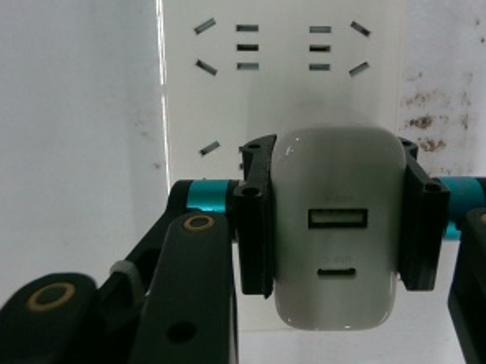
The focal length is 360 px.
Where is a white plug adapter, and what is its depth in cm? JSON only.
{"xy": [338, 163], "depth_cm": 8.6}
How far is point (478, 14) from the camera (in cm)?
15.6
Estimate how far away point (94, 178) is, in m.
0.156
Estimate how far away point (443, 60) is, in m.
0.158
